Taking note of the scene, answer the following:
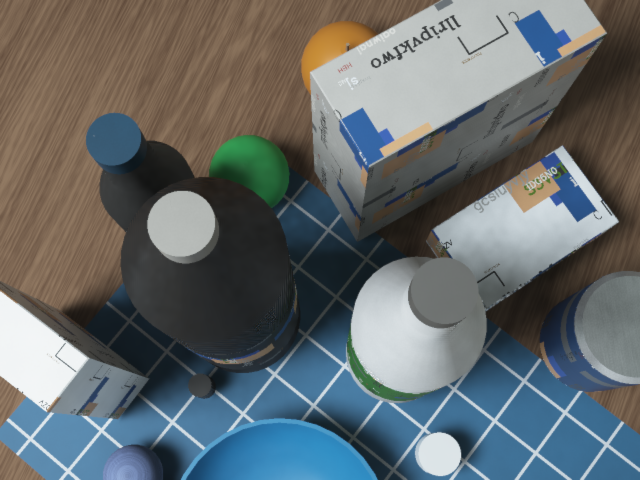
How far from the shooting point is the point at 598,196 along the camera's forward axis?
27.14 inches

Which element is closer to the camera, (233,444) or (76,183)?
(233,444)

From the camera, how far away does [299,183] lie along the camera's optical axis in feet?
2.416

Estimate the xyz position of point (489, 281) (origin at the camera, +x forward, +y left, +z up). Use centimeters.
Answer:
(67.6, -12.3, -3.0)

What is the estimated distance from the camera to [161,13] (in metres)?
0.768

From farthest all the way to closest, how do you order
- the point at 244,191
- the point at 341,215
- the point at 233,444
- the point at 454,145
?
the point at 341,215 > the point at 233,444 > the point at 454,145 > the point at 244,191

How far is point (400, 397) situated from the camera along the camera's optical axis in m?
0.609

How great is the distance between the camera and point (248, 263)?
0.455m

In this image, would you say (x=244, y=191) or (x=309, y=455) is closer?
(x=244, y=191)

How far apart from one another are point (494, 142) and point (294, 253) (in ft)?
0.580

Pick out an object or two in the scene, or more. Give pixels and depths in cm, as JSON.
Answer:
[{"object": "bottle", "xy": [415, 328], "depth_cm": 45.2}, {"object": "ball", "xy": [253, 166], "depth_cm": 67.7}]

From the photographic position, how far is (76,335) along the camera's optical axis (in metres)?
0.607

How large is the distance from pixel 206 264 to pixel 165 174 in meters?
0.144

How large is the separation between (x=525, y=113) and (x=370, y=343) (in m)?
0.215

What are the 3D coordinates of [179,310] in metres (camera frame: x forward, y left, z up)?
(0.459, 0.069, -0.035)

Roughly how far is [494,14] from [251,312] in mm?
230

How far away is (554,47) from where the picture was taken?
540mm

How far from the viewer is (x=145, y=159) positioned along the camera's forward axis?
0.523 meters
